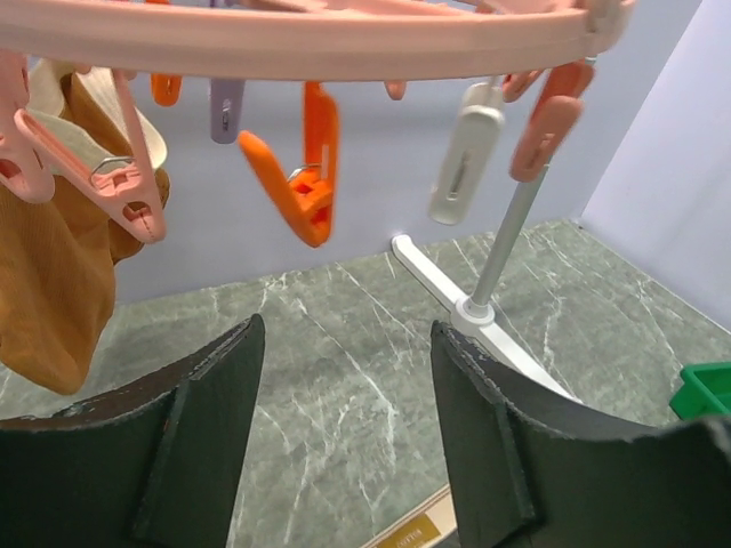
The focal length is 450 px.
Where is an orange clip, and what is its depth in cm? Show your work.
Location: (556, 111)
Opposite edges: (533, 113), (570, 129)
Apparent size = √((570 − 533)² + (129 − 113)²) = 40 px
Real size ≈ 1.8 cm
Distance from the camera = focal length × real size ÷ apparent size = 450 × 1.8 ÷ 40 = 20.2 cm
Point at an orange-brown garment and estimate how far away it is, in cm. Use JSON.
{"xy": [62, 246], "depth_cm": 27.1}
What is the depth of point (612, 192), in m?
0.94
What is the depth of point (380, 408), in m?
0.50
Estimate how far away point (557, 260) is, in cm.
82.8
